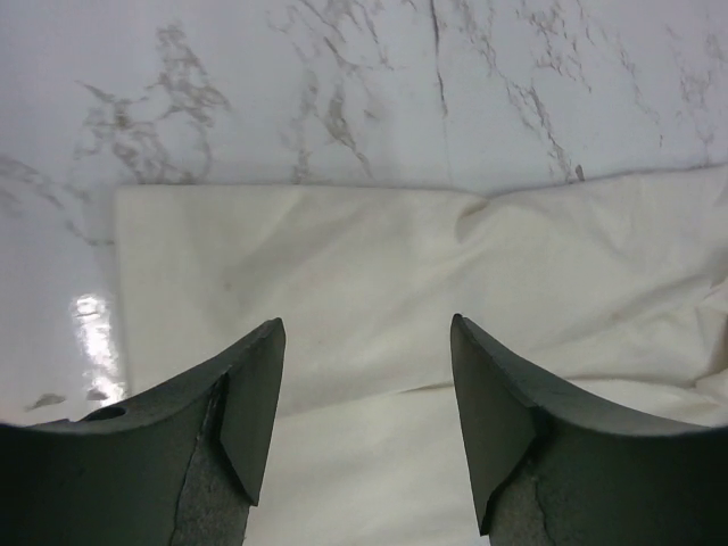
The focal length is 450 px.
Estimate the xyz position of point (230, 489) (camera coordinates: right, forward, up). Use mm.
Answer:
(-29, 93, -45)

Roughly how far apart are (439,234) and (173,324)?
0.541 feet

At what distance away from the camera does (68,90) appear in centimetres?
20.6

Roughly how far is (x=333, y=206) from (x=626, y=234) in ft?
0.792

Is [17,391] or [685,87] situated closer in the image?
[17,391]

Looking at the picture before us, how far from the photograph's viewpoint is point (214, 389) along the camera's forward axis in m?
0.087

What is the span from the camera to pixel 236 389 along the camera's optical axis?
9.6cm

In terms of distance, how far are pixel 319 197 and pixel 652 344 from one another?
0.308 meters

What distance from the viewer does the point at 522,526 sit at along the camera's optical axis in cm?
8.1

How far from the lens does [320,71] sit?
25.0 cm

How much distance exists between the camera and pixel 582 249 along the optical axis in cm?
33.3

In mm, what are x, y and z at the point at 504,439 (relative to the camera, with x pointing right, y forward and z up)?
(28, 92, -34)

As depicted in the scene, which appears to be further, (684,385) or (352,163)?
(684,385)

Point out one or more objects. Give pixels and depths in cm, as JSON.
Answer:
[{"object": "cloth", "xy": [398, 250], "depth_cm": 27.6}]

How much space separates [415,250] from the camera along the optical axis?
0.280 m

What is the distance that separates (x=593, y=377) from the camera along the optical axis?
347 mm

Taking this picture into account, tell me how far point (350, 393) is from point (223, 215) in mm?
127

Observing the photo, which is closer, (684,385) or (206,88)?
(206,88)
